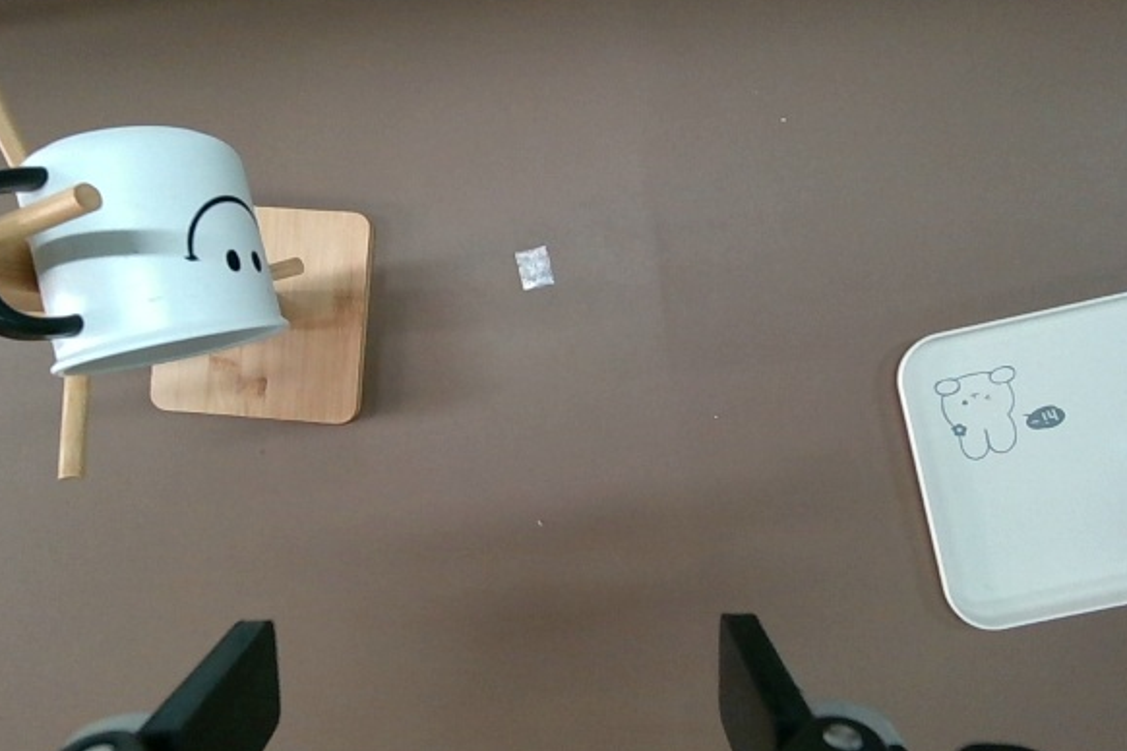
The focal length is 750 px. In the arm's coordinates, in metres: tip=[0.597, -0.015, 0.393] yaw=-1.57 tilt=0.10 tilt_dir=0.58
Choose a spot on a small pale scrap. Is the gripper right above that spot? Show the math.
Small pale scrap: at (533, 264)
Going straight down, the gripper lands at: (568, 433)
Error right in the picture ≈ -0.025 m
Error up in the picture ≈ 0.128 m
Picture right, in the arm's axes = (cos(yaw), sin(yaw)) = (cos(-1.57), sin(-1.57)) = (0.001, -1.000)
Picture up, in the arm's axes = (-sin(yaw), cos(yaw)) = (1.000, 0.001)
Move = error right · picture right + error up · picture up = -0.025 · (0.001, -1.000) + 0.128 · (1.000, 0.001) = (0.128, 0.025) m
New position = tip + move = (0.597, -0.015) + (0.128, 0.025) = (0.725, 0.010) m
Length of the move = √(0.128² + 0.025²) = 0.130 m
Lined up (within 0.02 m)? 0.130 ≥ 0.02, so no
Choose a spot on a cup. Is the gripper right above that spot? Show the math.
Cup: at (153, 279)
Going straight down, the gripper lands at: (568, 433)
Error right in the picture ≈ -0.149 m
Error up in the picture ≈ 0.092 m
Picture right, in the arm's axes = (cos(yaw), sin(yaw)) = (cos(-1.57), sin(-1.57)) = (0.001, -1.000)
Picture up, in the arm's axes = (-sin(yaw), cos(yaw)) = (1.000, 0.001)
Move = error right · picture right + error up · picture up = -0.149 · (0.001, -1.000) + 0.092 · (1.000, 0.001) = (0.092, 0.149) m
New position = tip + move = (0.597, -0.015) + (0.092, 0.149) = (0.689, 0.134) m
Length of the move = √(0.092² + 0.149²) = 0.175 m
Lined up (within 0.02 m)? 0.175 ≥ 0.02, so no
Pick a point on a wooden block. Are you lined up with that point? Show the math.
Wooden block: at (304, 372)
Going straight down, the gripper lands at: (568, 433)
Error right in the picture ≈ -0.200 m
Error up in the picture ≈ 0.048 m
Picture right, in the arm's axes = (cos(yaw), sin(yaw)) = (cos(-1.57), sin(-1.57)) = (0.001, -1.000)
Picture up, in the arm's axes = (-sin(yaw), cos(yaw)) = (1.000, 0.001)
Move = error right · picture right + error up · picture up = -0.200 · (0.001, -1.000) + 0.048 · (1.000, 0.001) = (0.048, 0.200) m
New position = tip + move = (0.597, -0.015) + (0.048, 0.200) = (0.645, 0.185) m
Length of the move = √(0.048² + 0.200²) = 0.206 m
Lined up (within 0.02 m)? 0.206 ≥ 0.02, so no
